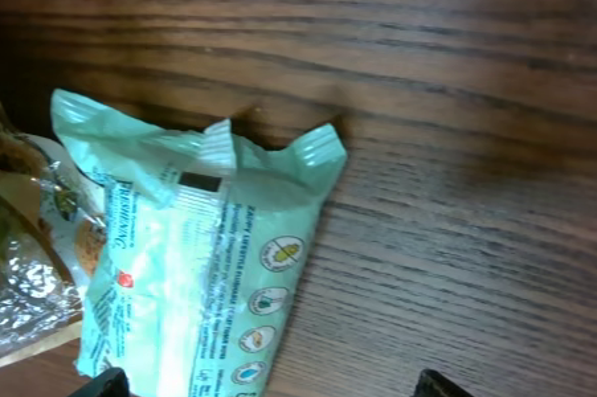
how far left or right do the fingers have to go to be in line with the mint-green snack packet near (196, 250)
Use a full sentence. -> The left/right displacement of the mint-green snack packet near (196, 250) relative to the tool tip is 1.9 cm to the left.
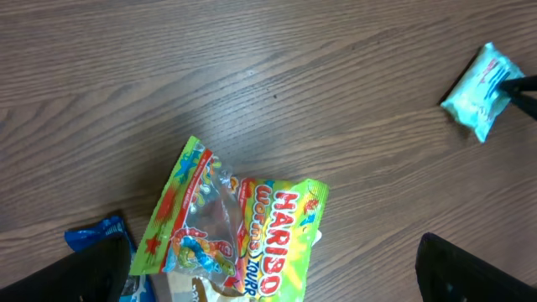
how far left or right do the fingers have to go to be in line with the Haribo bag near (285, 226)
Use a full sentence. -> The left/right displacement of the Haribo bag near (285, 226) relative to the tool tip is 1.7 cm to the right.
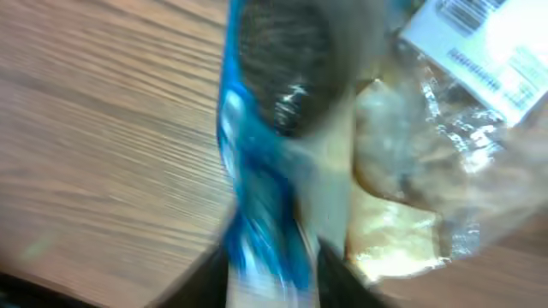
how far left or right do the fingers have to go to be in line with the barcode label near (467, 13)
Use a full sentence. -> The left/right displacement of the barcode label near (467, 13) relative to the tool tip is 5.7 cm to the right.
